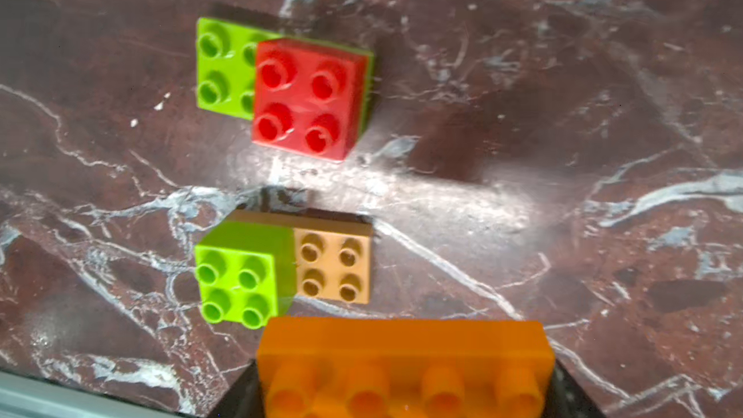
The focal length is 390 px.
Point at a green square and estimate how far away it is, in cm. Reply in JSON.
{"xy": [247, 253], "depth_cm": 14.5}
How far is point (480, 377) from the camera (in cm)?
8.3
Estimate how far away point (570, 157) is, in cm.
14.5
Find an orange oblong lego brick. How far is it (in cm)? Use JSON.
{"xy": [373, 389], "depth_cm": 8.0}
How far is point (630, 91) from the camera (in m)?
0.135
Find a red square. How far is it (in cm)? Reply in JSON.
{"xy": [308, 91], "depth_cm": 11.8}
